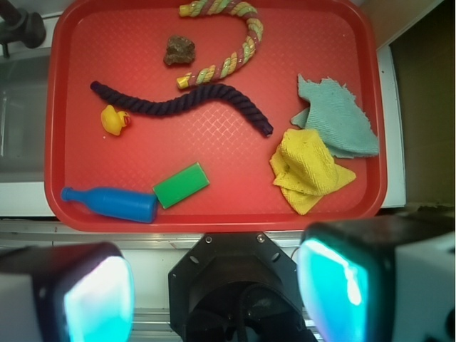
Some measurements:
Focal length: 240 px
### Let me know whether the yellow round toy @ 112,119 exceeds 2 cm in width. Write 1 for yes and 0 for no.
1

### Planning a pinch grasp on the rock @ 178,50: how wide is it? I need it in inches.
1.4 in

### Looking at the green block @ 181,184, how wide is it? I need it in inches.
1.1 in

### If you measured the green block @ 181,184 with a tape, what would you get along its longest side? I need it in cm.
6.2 cm

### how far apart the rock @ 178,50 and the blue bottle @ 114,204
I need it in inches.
7.5 in

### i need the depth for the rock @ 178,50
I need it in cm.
27.4 cm

